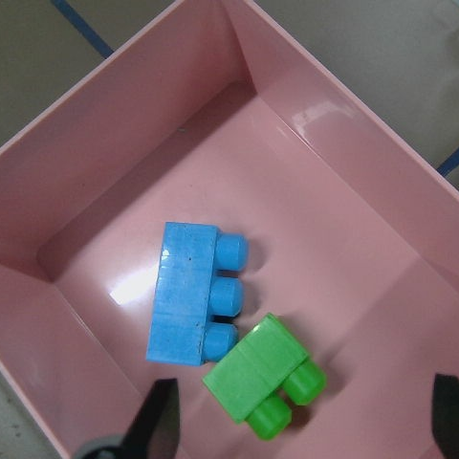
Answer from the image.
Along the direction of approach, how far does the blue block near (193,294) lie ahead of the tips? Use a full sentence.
Only counting the approach direction, the blue block near (193,294) is forward of the fingertip plane by 144 mm.
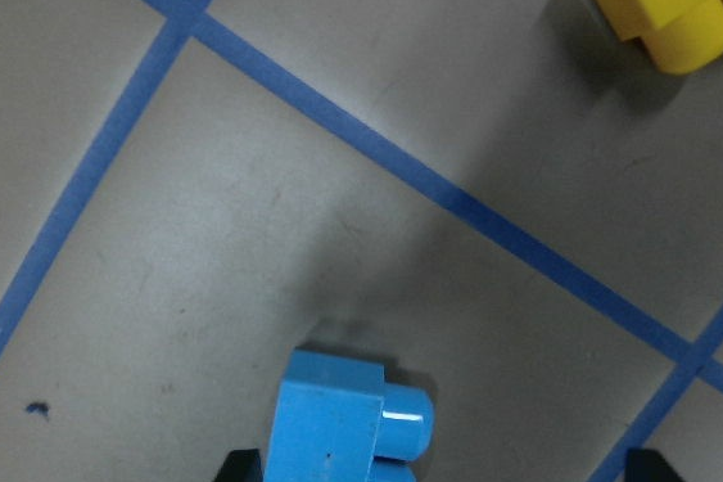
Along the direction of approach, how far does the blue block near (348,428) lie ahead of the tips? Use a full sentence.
Only counting the approach direction, the blue block near (348,428) is forward of the fingertip plane by 51 mm.
